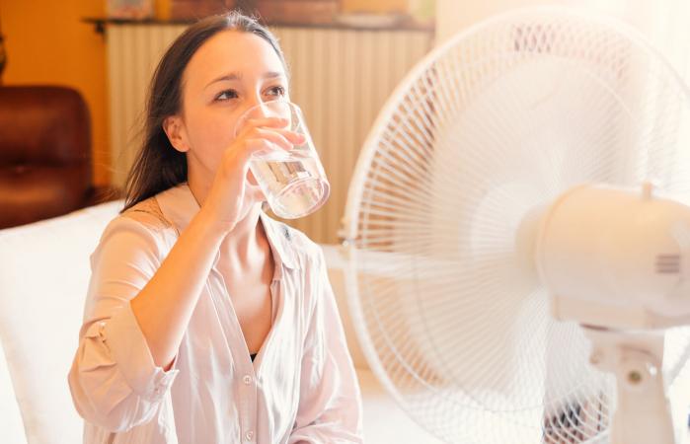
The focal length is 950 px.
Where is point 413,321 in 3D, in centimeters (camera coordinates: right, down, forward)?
(6, 9, 81)

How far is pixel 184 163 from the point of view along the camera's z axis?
4.50ft

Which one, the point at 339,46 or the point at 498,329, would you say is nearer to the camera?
the point at 498,329

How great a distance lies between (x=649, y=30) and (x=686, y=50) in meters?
0.12

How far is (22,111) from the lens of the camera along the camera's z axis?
2766mm

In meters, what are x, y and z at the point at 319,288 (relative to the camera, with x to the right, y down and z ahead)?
(-0.04, 0.10, 1.40)

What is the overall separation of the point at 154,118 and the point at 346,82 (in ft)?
6.42

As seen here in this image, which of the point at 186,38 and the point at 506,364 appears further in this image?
the point at 186,38

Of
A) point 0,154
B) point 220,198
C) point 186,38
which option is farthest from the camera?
point 0,154

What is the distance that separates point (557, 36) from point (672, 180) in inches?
7.1

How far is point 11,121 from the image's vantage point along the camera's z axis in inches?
109

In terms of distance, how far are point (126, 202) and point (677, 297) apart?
94 centimetres

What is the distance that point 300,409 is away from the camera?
1.38 metres

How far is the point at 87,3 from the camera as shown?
3.73 meters

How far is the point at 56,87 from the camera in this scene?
2844 mm

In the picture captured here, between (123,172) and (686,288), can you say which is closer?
(686,288)

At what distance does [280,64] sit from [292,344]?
0.39 meters

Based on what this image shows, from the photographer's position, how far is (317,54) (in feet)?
10.6

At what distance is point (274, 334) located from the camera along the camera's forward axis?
1261mm

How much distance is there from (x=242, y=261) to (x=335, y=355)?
0.22 metres

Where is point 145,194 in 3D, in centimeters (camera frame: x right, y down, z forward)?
(-28, -4, 134)

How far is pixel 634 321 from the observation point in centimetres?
73

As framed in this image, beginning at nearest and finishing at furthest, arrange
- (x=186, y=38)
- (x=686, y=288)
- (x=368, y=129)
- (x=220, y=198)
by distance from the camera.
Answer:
(x=686, y=288) → (x=220, y=198) → (x=186, y=38) → (x=368, y=129)
